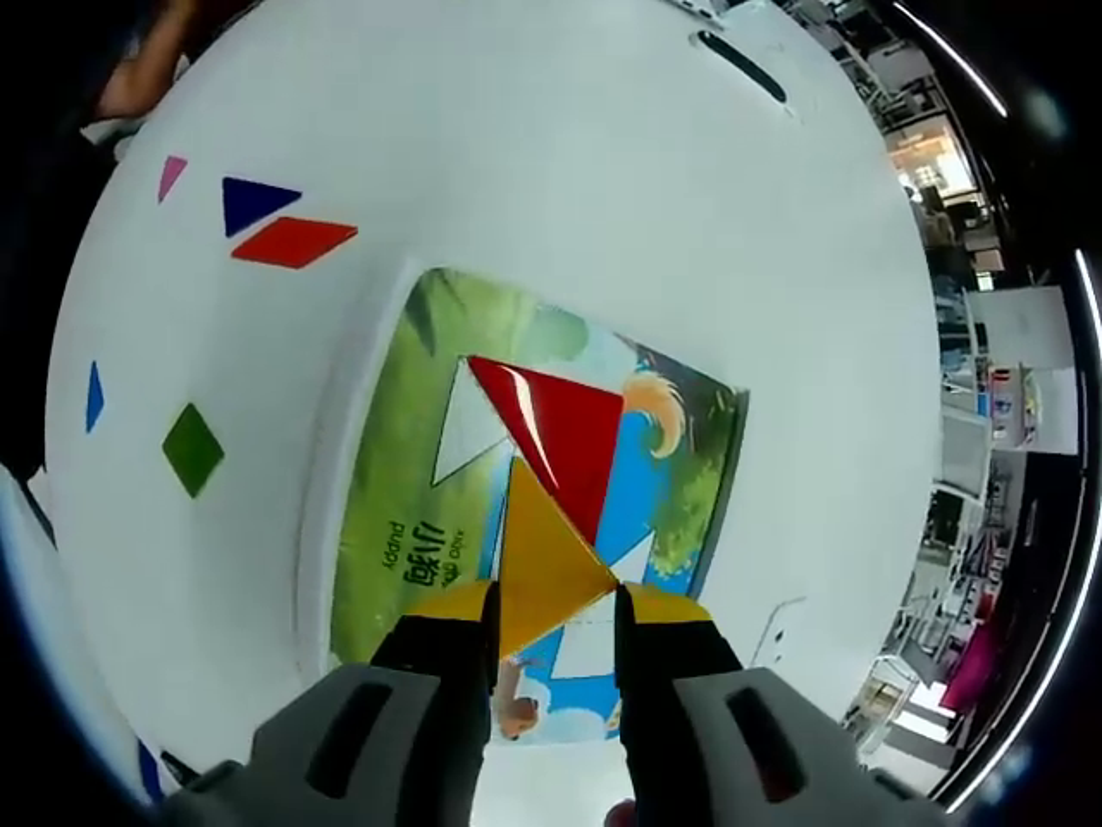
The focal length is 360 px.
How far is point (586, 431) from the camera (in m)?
0.135
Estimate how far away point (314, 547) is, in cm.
9.8
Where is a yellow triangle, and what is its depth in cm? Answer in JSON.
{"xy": [553, 576], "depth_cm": 11.8}
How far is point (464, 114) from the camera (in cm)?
13.4
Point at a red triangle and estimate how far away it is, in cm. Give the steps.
Pixel: (560, 421)
Edge pixels: (523, 456), (619, 394)
Span in pixels = √((619 - 523)² + (456 - 394)²) = 114 px
True span ≈ 4.4 cm
Depth = focal length × true span / span in pixels = 360 × 4.4 / 114 = 13.9 cm
